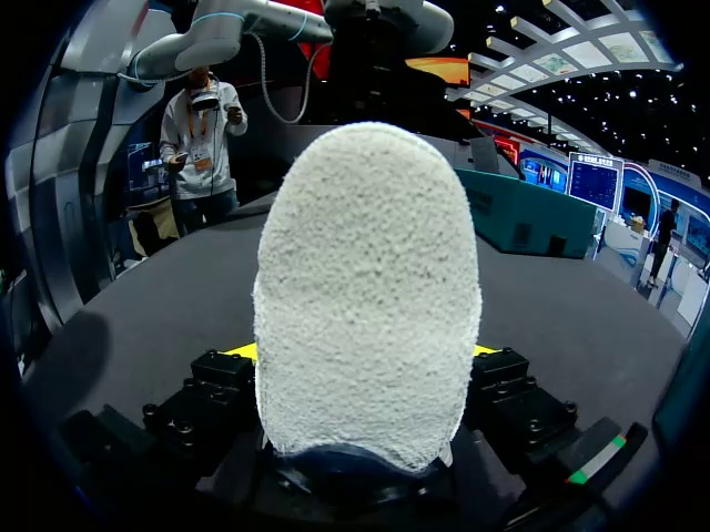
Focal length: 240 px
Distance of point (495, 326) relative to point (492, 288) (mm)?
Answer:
I'd say 82 mm.
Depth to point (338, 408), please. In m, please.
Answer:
Point (338, 408) sits about 0.050 m away.
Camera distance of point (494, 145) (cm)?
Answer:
About 66.5 cm.
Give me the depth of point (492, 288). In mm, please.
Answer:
Depth: 259 mm.
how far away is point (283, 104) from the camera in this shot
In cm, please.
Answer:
217.3 cm.
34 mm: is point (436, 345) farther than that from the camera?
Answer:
Yes
